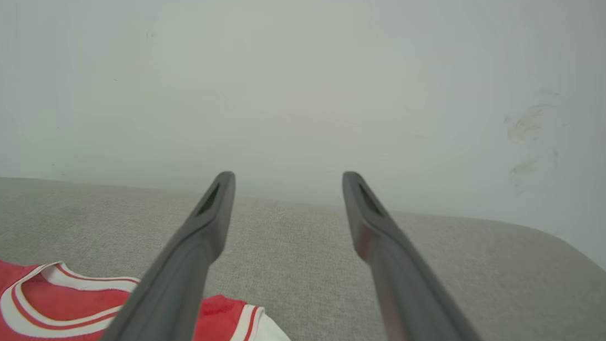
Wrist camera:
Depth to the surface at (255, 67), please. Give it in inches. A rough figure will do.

Close to 21 inches.

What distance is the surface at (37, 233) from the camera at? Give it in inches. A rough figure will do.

I'd say 12 inches.

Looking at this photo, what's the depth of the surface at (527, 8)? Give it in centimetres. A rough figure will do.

It's about 44 centimetres away.

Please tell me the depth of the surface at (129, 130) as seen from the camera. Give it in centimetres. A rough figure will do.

Close to 61 centimetres.

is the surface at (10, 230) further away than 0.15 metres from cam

Yes

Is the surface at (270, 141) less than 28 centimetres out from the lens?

No

